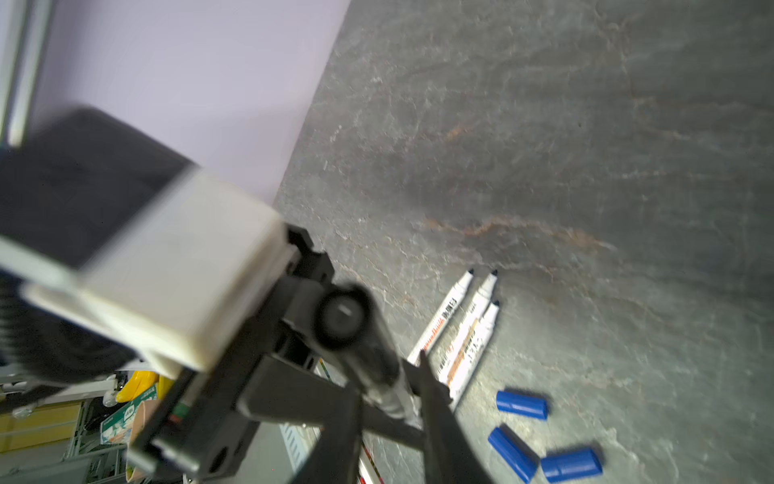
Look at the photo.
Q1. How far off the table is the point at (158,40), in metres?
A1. 0.253 m.

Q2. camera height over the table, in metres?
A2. 0.245 m.

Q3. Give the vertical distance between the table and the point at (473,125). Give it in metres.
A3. 0.000 m.

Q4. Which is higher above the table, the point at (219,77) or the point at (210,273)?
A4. The point at (210,273).

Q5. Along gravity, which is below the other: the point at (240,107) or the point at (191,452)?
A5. The point at (240,107).

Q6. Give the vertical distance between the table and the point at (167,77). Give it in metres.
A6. 0.230 m.

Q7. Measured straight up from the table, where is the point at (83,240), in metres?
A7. 0.248 m.

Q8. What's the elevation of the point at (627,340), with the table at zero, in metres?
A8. 0.000 m.

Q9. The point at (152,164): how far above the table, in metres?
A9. 0.242 m.

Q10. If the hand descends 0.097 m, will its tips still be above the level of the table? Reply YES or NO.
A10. YES.

